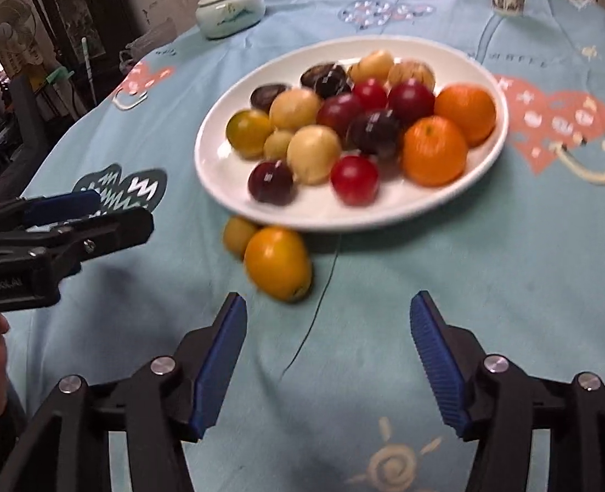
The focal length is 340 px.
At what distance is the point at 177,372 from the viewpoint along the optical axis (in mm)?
77

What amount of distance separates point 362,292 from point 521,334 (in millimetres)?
93

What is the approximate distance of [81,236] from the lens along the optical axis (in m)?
0.12

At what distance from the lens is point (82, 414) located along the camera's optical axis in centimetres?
5.9

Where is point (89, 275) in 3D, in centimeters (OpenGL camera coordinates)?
(-18.9, -3.0, -25.5)

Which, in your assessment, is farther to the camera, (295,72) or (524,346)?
(295,72)

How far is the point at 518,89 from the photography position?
0.827 feet

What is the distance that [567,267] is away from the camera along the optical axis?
0.15 metres

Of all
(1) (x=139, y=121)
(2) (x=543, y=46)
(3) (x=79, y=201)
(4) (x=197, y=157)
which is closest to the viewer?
(3) (x=79, y=201)

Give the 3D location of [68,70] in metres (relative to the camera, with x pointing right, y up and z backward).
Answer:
(-1.389, 0.954, -1.408)

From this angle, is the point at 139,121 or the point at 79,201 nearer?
the point at 79,201

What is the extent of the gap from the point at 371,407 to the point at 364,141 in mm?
152

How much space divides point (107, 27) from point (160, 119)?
144.1 cm

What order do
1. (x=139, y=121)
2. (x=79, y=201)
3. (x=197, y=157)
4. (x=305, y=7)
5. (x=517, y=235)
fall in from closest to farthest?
(x=517, y=235)
(x=79, y=201)
(x=197, y=157)
(x=139, y=121)
(x=305, y=7)

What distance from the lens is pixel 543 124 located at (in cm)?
22.0

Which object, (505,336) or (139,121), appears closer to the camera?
(505,336)

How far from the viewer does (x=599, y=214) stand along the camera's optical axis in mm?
163

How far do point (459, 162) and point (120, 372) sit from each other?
10.25 inches

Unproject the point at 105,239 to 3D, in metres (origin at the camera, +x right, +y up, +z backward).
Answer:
(-0.086, 0.001, -0.128)

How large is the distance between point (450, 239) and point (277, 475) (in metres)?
0.17

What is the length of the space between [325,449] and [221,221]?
0.568 feet

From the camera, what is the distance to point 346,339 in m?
0.18

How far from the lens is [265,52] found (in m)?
0.42
